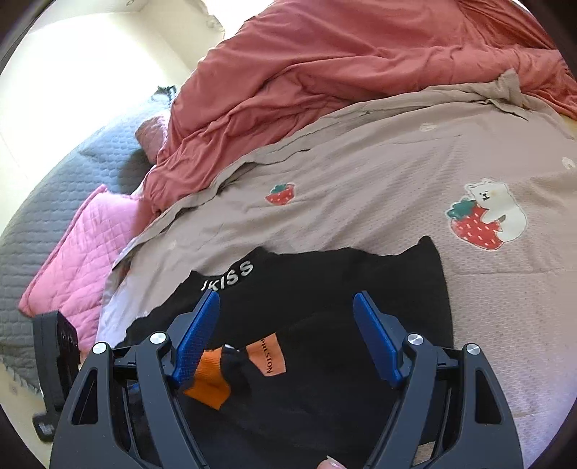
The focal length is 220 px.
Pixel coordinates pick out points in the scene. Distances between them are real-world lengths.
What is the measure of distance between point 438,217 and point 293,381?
0.21 meters

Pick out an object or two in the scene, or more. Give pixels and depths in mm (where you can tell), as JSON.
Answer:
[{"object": "pink quilted pillow", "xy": [90, 245]}, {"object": "red blanket", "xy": [342, 65], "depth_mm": 351}, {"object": "black sweatshirt", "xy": [324, 288], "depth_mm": 208}, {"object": "beige strawberry-print sheet", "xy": [360, 187], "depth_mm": 284}, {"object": "bed", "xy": [43, 202]}]

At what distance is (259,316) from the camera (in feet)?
0.76

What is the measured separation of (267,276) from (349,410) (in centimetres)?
17.8

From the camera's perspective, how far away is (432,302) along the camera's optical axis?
14.2 cm

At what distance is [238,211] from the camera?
1.343 ft

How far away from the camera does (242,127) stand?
19.29 inches

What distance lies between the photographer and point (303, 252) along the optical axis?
10.68 inches

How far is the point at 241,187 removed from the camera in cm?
46.2

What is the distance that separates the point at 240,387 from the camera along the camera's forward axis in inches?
7.00

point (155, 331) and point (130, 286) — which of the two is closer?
point (155, 331)

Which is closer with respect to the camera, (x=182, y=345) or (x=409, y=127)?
(x=182, y=345)

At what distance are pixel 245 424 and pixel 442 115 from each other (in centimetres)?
51.5

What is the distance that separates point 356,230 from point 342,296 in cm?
8.7

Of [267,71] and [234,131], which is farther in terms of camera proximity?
[234,131]

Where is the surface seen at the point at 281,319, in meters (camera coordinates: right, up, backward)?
(-0.006, -0.084, -0.217)

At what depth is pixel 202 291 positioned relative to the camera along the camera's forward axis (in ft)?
1.01

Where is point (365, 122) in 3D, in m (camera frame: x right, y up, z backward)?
(0.148, 0.215, -0.355)
